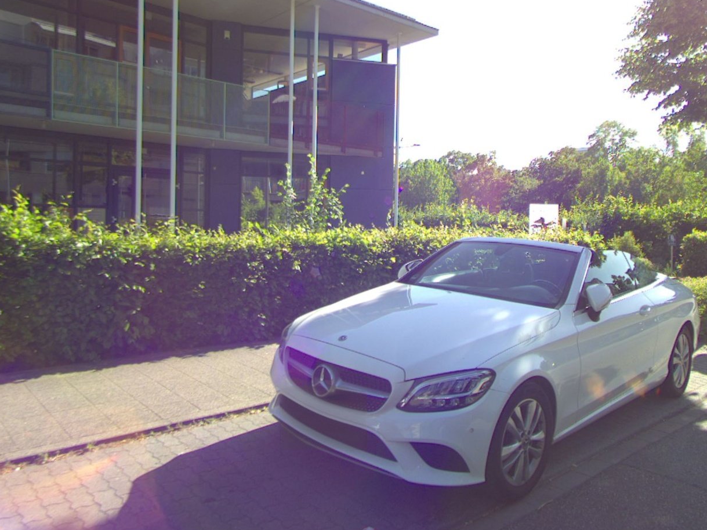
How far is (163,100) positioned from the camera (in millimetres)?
12765

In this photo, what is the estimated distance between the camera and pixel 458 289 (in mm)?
4336

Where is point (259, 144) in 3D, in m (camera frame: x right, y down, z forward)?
(-2.55, -3.14, 15.44)

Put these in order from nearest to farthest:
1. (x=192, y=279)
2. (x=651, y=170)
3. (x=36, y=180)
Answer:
(x=192, y=279) → (x=36, y=180) → (x=651, y=170)

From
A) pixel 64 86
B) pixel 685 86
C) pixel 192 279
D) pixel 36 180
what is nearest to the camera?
pixel 192 279

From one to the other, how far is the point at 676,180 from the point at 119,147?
65437mm

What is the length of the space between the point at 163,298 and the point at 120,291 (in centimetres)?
49

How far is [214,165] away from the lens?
16031 mm

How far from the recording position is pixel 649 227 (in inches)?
798

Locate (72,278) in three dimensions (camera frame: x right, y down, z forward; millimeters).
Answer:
(-2653, 114, 5439)

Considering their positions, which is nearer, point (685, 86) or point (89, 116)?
point (685, 86)

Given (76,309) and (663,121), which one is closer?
(76,309)

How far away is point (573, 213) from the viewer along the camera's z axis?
23115mm

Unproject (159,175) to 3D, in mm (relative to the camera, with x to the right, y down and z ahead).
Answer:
(-5180, -2296, 15178)

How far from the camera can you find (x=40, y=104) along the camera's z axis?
11.3 m

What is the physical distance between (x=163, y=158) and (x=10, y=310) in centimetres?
1432

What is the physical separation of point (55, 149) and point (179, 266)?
40.6 feet

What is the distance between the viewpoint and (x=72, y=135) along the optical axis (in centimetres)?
1364

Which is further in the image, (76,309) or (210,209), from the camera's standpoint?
(210,209)

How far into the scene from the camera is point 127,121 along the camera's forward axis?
1239 centimetres

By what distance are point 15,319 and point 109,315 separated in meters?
0.79

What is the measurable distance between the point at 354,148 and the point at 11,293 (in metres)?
12.4

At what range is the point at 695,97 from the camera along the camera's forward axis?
851 cm
